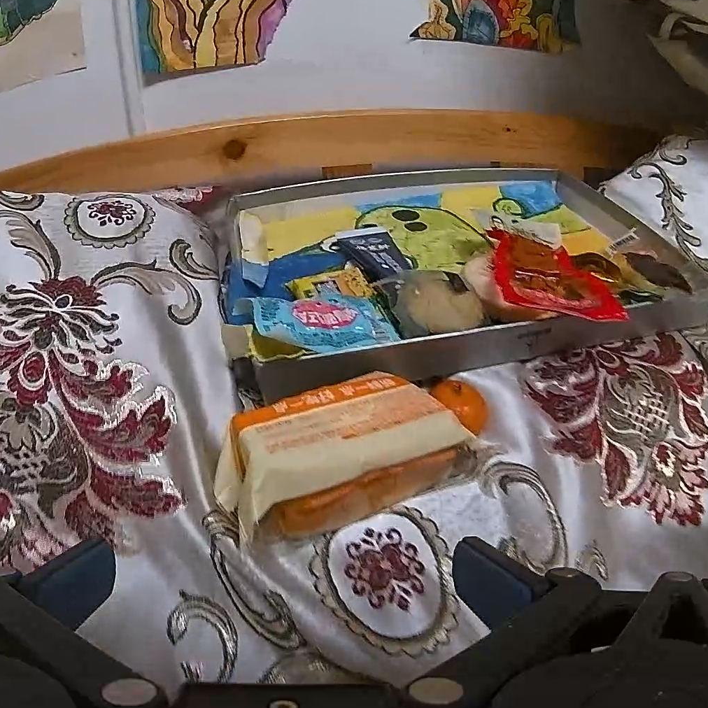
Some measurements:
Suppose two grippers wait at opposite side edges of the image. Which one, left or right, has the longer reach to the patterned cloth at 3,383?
Right
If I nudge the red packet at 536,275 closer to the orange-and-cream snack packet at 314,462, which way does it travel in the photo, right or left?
Left
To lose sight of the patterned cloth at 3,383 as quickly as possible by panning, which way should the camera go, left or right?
Right
